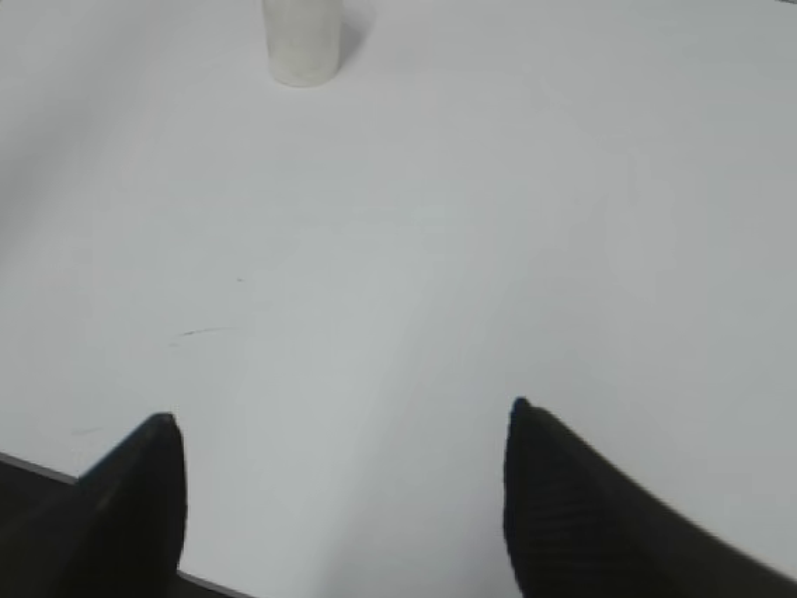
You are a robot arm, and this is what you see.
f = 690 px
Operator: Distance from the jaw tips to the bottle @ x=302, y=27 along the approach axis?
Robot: Moving straight along its axis, the tool tip reaches the level of the bottle @ x=302, y=27 after 42.0 centimetres.
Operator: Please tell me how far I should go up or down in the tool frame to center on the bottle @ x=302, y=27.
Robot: The TCP, moving up or down in gripper coordinates to center on the bottle @ x=302, y=27, needs to go 5.4 centimetres up.
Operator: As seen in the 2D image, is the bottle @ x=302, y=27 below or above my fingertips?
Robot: In the 2D image, the bottle @ x=302, y=27 is above the fingertips.
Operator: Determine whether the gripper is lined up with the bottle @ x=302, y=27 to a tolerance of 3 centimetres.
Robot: No.
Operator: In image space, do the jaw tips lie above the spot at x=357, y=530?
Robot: Yes.
